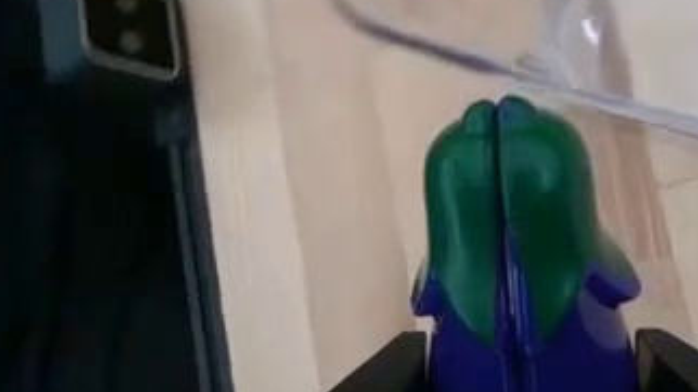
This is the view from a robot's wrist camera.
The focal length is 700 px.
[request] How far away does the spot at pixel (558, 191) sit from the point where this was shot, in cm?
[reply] It's 8.0 cm away.
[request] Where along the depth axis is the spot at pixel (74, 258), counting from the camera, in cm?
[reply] It's about 61.0 cm away.
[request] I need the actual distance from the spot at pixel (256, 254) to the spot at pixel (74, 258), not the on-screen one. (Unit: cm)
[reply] Roughly 36.5 cm in a straight line.
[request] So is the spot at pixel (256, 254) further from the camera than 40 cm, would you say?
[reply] no
